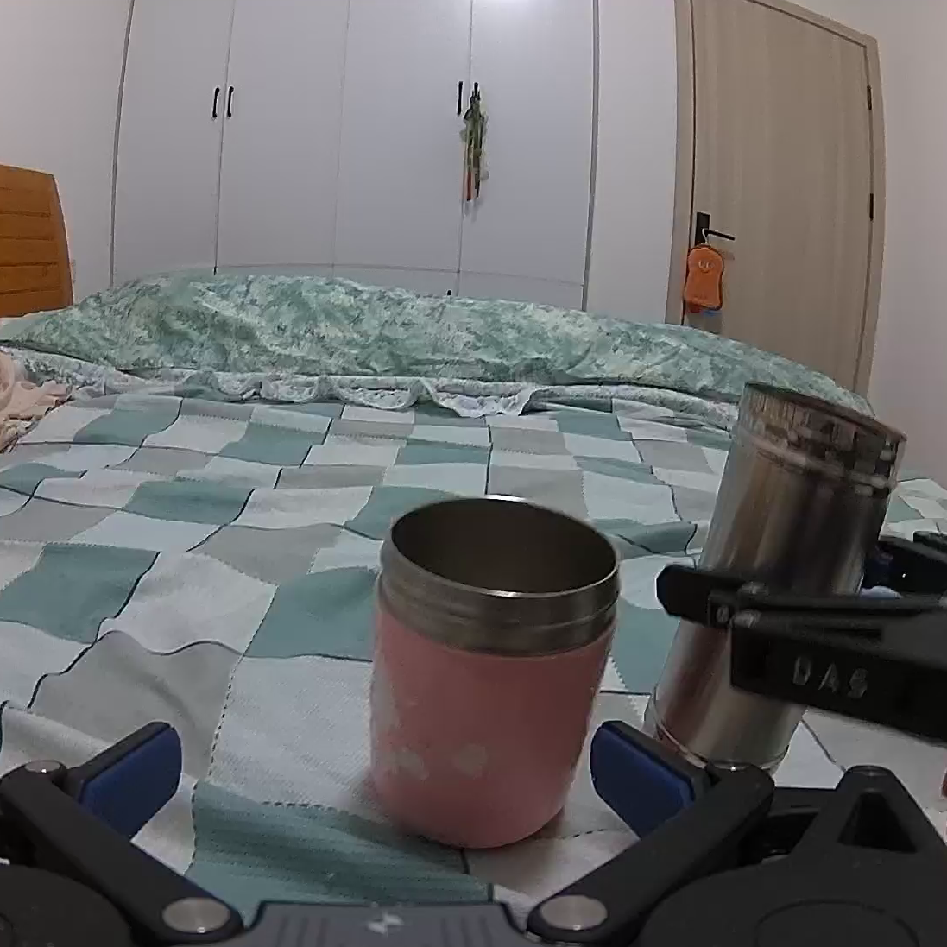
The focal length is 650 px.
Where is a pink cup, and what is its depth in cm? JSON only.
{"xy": [493, 594], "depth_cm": 17.7}
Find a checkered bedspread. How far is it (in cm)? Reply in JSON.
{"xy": [157, 558], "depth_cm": 41.3}
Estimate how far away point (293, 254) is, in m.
2.047
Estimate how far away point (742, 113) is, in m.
1.632
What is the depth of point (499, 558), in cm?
24.2
